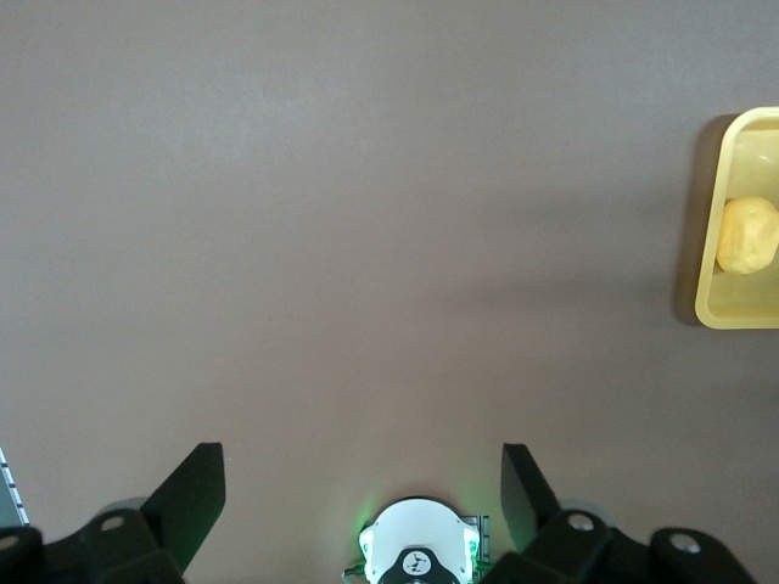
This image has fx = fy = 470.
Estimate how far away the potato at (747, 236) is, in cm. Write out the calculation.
Actual size ≈ 8.8 cm
Endpoints: (747, 197), (747, 273)
Size in the image = 273 − 197 = 76 px
Depth = focal length × actual size / size in the image = 470 × 8.8 / 76 = 54.4 cm
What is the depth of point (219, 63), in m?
0.556
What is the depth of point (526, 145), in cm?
56.2
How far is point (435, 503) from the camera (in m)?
0.708
